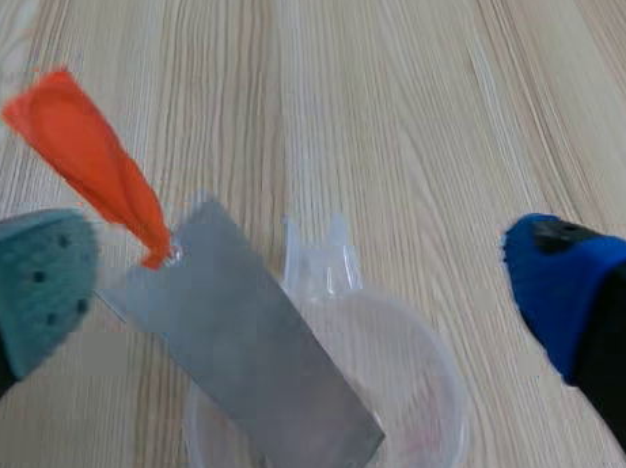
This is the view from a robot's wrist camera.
Q1. The spot at (378, 168): more than 50 cm from the lens or not?
A. Yes
B. No
A1. B. No

Q2. Say the depth of the spot at (274, 38).
A. 56 cm
B. 38 cm
C. 26 cm
A2. B. 38 cm

Q3. Identify whichever of the spot at (60, 423) and the spot at (463, 257) lies farther from the camera.
A. the spot at (60, 423)
B. the spot at (463, 257)
A3. B. the spot at (463, 257)

Q4. Less than 20 cm from the camera: is that where the spot at (273, 158) is?
A. Yes
B. No
A4. B. No

Q5. the spot at (371, 240) further than 70 cm from cam
A. Yes
B. No
A5. B. No

